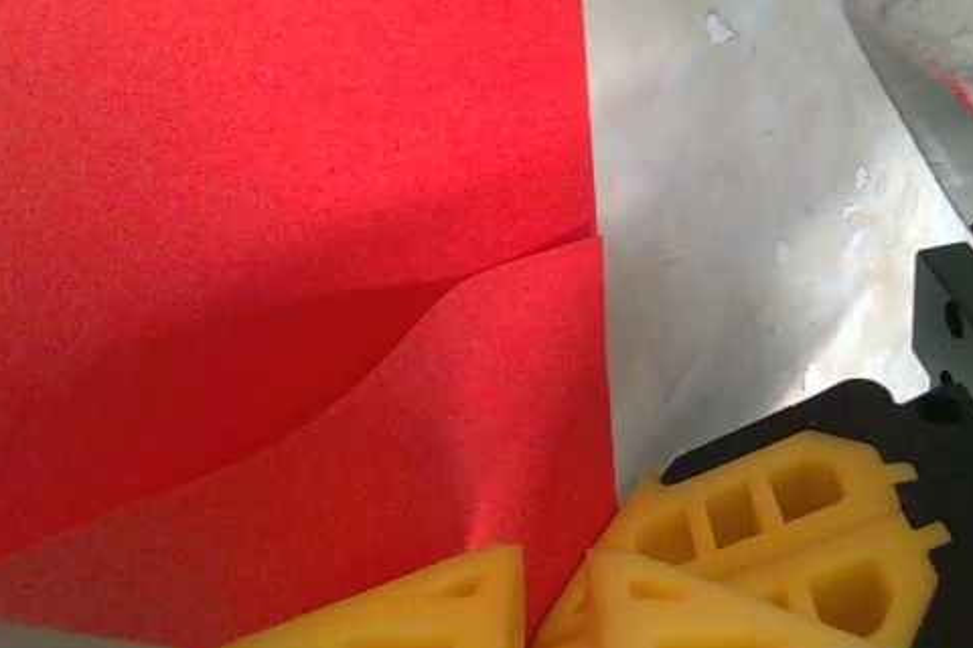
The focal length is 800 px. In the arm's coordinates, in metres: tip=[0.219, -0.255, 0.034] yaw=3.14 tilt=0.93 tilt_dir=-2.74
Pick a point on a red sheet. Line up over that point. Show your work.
Red sheet: at (248, 57)
Where the gripper would land: (444, 542)
Gap right in the image: about -0.024 m
Gap up in the image: about 0.059 m
Image right, in the arm's axes = (cos(yaw), sin(yaw)) = (cos(3.14), sin(3.14)) = (-1.000, 0.002)
Image up, in the arm's axes = (-sin(yaw), cos(yaw)) = (-0.002, -1.000)
Move = gap right * image right + gap up * image up = -0.024 * (-1.000, 0.002) + 0.059 * (-0.002, -1.000) = (0.024, -0.059) m
Target = tip + move = (0.219, -0.255) + (0.024, -0.059) = (0.243, -0.314) m
Distance to move = sqrt(0.024^2 + (-0.059)^2) = 0.064 m
Already lined up (within 0.02 m)? 0.064 >= 0.02, so no
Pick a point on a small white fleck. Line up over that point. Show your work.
Small white fleck: at (716, 27)
Where the gripper would land: (444, 542)
Gap right in the image: about 0.068 m
Gap up in the image: about 0.075 m
Image right, in the arm's axes = (cos(yaw), sin(yaw)) = (cos(3.14), sin(3.14)) = (-1.000, 0.002)
Image up, in the arm's axes = (-sin(yaw), cos(yaw)) = (-0.002, -1.000)
Move = gap right * image right + gap up * image up = 0.068 * (-1.000, 0.002) + 0.075 * (-0.002, -1.000) = (-0.068, -0.075) m
Target = tip + move = (0.219, -0.255) + (-0.068, -0.075) = (0.151, -0.330) m
Distance to move = sqrt((-0.068)^2 + (-0.075)^2) = 0.101 m
Already lined up (within 0.02 m)? 0.101 >= 0.02, so no
